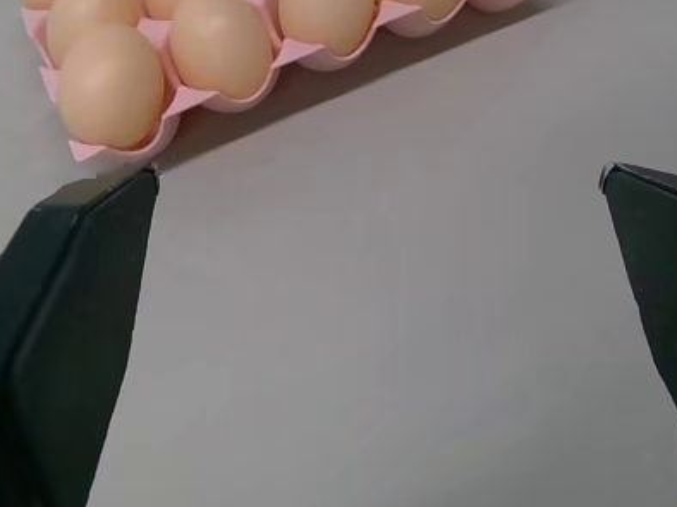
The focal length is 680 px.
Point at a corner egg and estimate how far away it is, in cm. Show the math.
Position in the image: (222, 52)
Opposite edges: (173, 27), (272, 56)
Size in the image = √((272 − 173)² + (56 − 27)²) = 103 px
True size ≈ 4.0 cm
Distance from the camera = focal length × true size / size in the image = 680 × 4.0 / 103 = 26.4 cm
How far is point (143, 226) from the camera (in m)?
0.09
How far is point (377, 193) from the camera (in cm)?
25.4
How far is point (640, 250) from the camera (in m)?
0.09
